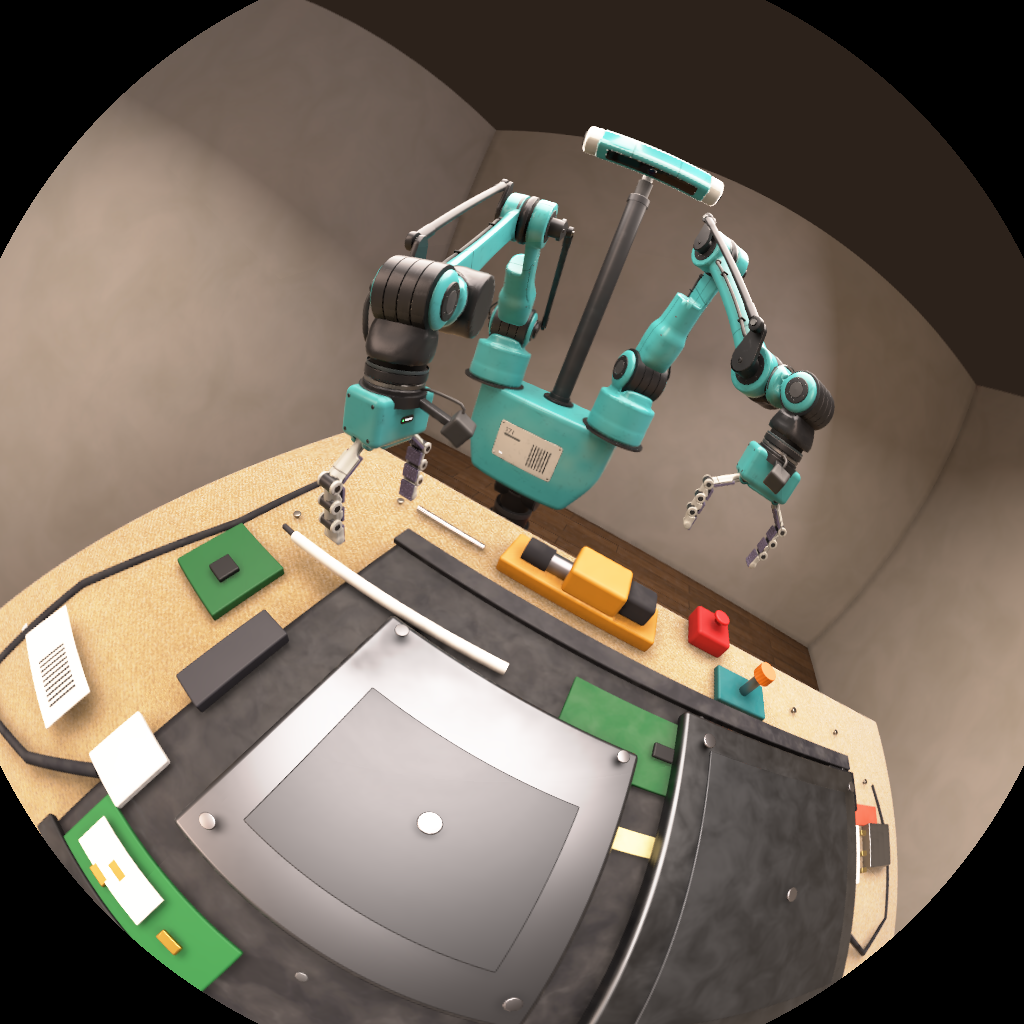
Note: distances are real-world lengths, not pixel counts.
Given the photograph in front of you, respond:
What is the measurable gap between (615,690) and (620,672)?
0.029 meters

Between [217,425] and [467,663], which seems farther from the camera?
[217,425]

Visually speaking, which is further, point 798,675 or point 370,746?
point 798,675

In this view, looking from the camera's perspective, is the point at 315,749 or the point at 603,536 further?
the point at 603,536

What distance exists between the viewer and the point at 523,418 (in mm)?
843

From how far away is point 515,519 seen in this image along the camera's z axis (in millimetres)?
1044

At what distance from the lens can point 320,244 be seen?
1185mm

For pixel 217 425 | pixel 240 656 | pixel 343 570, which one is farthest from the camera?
pixel 217 425

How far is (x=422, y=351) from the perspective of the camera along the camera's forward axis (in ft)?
0.886

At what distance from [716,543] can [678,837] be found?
7.263ft

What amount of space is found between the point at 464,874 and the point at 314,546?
456 millimetres

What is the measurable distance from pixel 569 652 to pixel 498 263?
7.850 feet

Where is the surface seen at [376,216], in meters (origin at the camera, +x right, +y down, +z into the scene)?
(-0.768, -1.674, 1.334)

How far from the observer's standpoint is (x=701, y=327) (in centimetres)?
160.9

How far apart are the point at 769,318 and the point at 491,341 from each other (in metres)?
1.805

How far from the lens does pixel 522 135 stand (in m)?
1.376

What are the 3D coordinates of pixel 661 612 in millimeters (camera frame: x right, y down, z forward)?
(319, 215, 668)

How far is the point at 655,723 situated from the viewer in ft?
1.294

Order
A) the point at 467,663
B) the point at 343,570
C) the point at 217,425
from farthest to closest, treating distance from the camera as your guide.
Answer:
the point at 217,425 > the point at 343,570 > the point at 467,663

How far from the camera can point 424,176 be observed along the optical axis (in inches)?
53.34

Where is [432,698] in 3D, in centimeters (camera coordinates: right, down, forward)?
(-8.8, 20.6, 33.6)

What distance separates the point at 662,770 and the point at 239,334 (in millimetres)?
2047

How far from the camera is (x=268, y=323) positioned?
48.22 inches
